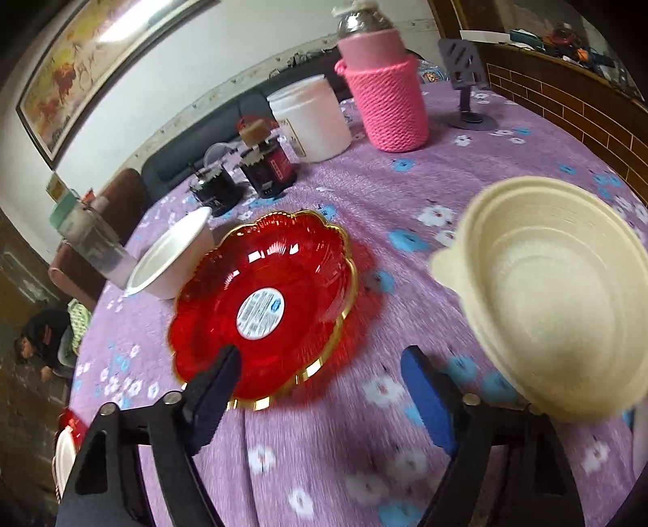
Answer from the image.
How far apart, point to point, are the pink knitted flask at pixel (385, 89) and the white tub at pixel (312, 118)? About 0.100 meters
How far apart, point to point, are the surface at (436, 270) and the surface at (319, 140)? About 0.249 meters
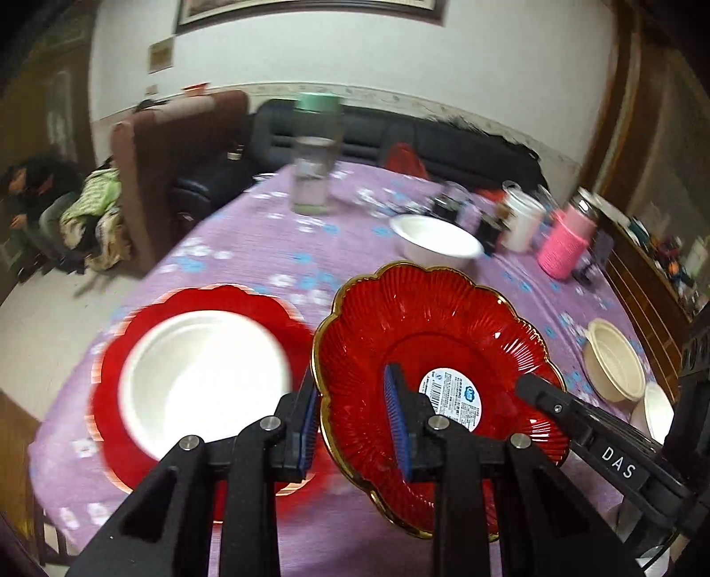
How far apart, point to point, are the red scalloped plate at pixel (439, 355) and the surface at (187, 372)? About 0.204 meters
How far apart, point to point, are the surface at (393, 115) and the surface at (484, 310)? About 1.522 meters
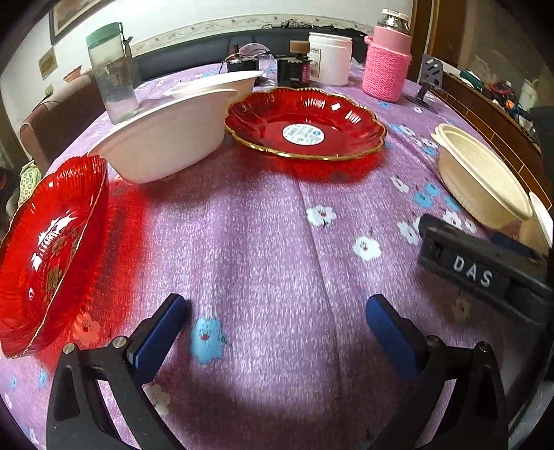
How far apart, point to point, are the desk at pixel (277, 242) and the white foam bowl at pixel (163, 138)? About 0.102 meters
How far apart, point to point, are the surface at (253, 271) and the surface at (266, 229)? About 0.032 meters
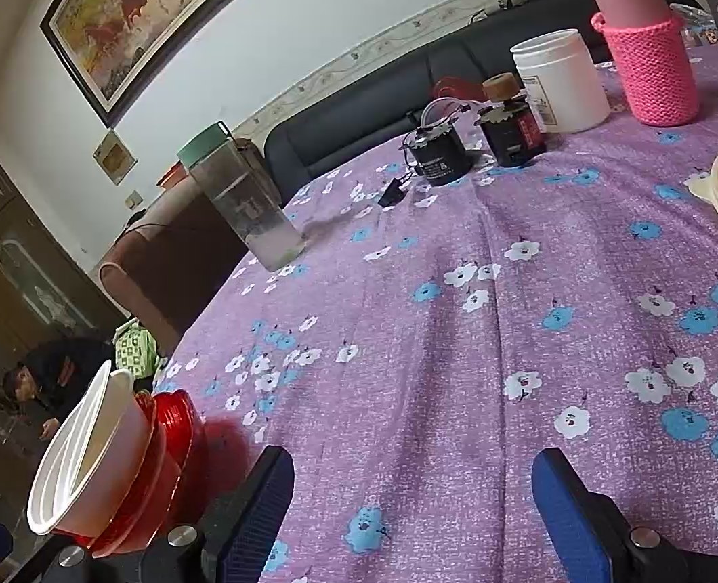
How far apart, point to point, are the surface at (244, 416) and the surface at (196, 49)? About 2.038 meters
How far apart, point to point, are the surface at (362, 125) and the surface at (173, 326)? About 1.025 meters
